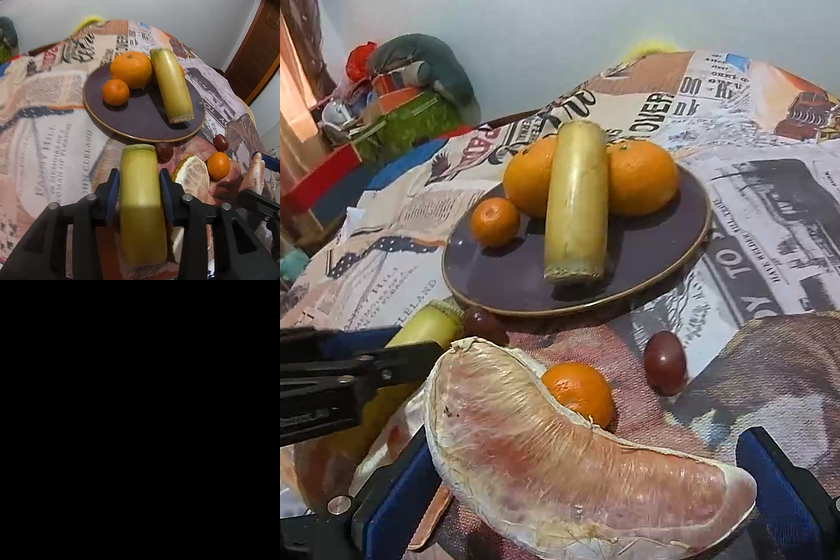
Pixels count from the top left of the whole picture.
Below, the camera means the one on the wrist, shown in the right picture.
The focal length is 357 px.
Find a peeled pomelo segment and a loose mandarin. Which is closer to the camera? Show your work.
Peeled pomelo segment: at (578, 482), depth ≈ 9.0 cm
Loose mandarin: at (579, 392), depth ≈ 14.0 cm
Compare the depths: 9.0 < 14.0
Closer: peeled pomelo segment
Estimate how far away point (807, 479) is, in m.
0.074
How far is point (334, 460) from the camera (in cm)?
16.3
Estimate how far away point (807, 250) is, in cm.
19.3
